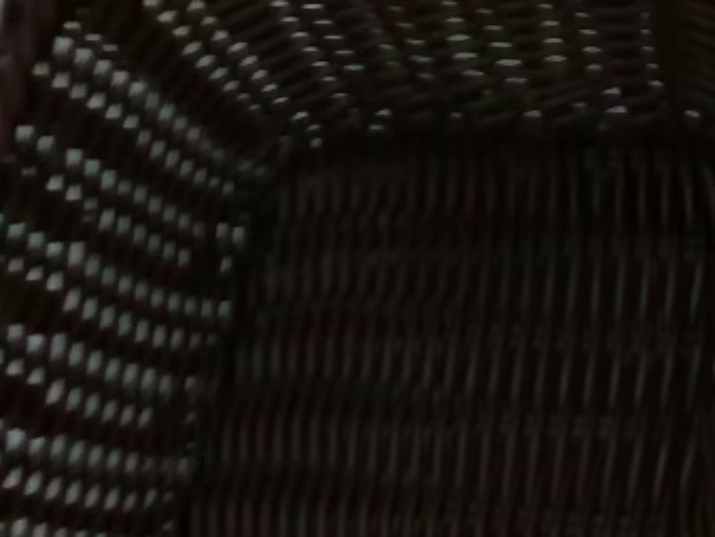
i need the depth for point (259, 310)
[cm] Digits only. 39.4
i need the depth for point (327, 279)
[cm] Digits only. 38.8
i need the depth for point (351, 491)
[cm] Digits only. 36.0
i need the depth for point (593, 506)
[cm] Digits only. 33.0
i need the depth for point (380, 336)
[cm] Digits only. 37.4
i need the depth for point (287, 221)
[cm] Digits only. 40.0
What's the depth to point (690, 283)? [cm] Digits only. 33.9
